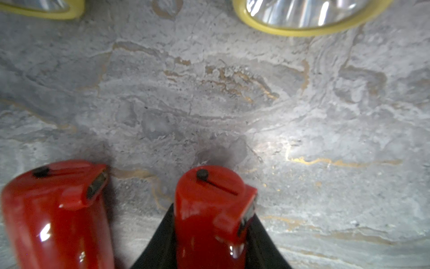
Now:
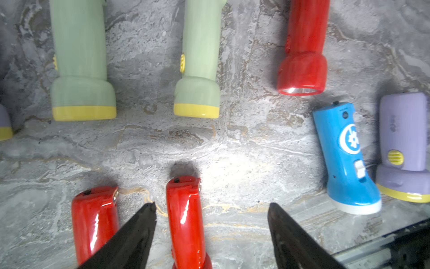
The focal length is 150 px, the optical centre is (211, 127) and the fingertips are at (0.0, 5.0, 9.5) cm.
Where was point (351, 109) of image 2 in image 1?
out of view
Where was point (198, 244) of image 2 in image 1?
out of view
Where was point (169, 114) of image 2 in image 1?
[210, 22]
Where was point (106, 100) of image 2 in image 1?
out of view
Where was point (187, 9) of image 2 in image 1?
out of view
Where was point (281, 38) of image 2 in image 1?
out of view
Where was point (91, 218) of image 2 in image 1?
[39, 225]
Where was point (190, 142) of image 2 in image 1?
[249, 95]
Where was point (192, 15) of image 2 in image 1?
out of view
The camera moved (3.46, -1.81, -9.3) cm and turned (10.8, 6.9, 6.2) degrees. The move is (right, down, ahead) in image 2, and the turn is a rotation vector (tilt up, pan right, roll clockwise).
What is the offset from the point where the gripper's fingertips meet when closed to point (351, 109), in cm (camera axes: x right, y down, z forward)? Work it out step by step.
In image 1: out of view, so can't triangulate
Depth ≈ 16.8 cm
Right of the camera ≈ 15.7 cm
Down from the camera ≈ -1.8 cm
From the fingertips = (right, down, depth) - fingertips = (15.7, -1.8, 16.8) - (0.0, 5.0, 9.5) = (15.7, -6.8, 7.3) cm
Between the fingers? no
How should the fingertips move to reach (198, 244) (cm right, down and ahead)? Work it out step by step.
In image 1: out of view, so can't triangulate
Depth ≈ 15.5 cm
Right of the camera ≈ -1.4 cm
Down from the camera ≈ 11.3 cm
From the fingertips = (right, down, depth) - fingertips = (-1.4, 11.3, 15.5) - (0.0, 5.0, 9.5) = (-1.4, 6.3, 6.0) cm
Between the fingers? no
